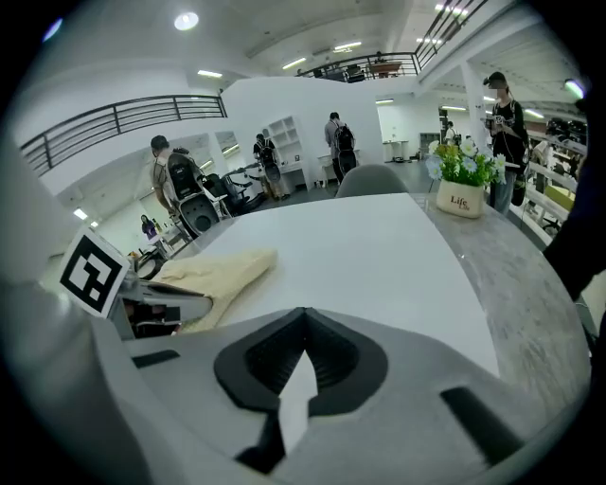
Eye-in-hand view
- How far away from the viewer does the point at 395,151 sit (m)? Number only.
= 4.275
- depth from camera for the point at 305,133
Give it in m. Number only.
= 3.047
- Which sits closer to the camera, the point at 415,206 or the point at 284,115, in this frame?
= point at 415,206
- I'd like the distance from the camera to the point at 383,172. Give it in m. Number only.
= 0.617
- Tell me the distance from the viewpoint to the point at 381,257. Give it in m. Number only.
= 0.235
